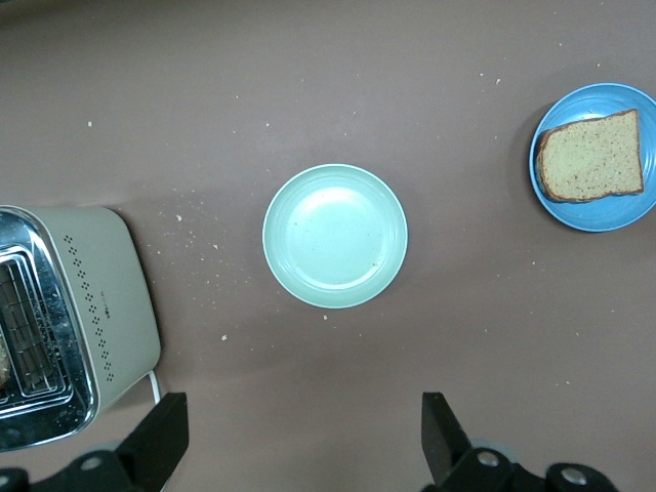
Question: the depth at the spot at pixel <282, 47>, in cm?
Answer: 53.5cm

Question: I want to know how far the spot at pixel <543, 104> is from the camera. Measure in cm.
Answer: 54.7cm

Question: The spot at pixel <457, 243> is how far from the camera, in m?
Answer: 0.566m

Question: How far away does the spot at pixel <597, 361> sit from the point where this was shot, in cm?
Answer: 58.6cm

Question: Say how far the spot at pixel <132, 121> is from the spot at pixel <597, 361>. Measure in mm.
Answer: 753mm

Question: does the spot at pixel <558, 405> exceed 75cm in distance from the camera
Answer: no

